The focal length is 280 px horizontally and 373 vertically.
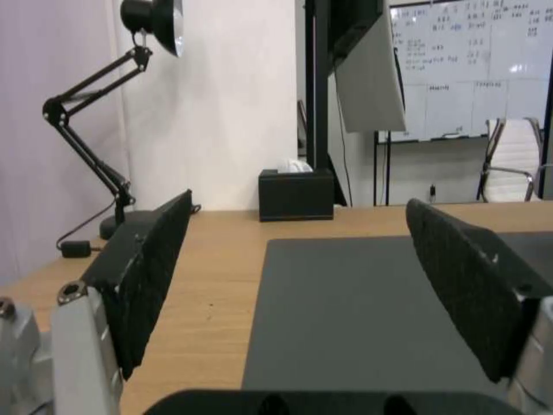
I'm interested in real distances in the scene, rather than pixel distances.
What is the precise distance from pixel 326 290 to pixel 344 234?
0.24 meters

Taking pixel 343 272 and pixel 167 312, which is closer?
pixel 167 312

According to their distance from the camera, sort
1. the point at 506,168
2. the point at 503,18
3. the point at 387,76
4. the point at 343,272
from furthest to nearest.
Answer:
1. the point at 503,18
2. the point at 506,168
3. the point at 387,76
4. the point at 343,272

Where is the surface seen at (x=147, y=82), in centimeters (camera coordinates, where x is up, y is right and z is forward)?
(28.5, -38.9, 84.5)

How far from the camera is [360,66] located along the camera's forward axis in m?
1.80

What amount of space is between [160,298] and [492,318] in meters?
0.11

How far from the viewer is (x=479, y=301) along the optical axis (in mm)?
85

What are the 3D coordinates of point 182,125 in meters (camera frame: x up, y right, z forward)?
(0.189, -0.288, 0.860)

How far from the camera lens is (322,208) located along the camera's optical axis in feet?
2.46

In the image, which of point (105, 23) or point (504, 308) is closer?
point (504, 308)

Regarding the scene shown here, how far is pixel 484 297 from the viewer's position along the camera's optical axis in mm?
83

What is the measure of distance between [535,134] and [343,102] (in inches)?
68.60

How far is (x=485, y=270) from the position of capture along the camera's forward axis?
0.08 meters

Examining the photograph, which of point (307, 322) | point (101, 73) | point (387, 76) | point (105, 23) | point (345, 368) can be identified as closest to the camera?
point (345, 368)

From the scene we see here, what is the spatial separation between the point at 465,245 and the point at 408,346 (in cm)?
26.6

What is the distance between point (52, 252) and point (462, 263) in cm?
113.2

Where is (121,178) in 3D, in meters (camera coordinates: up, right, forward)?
(0.055, -0.400, 0.720)

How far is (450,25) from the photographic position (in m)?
2.64

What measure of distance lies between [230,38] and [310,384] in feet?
2.47

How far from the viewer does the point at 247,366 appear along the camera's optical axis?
303mm

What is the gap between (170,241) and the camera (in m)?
0.11

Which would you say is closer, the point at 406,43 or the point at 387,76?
the point at 387,76

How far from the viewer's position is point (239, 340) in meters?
0.34
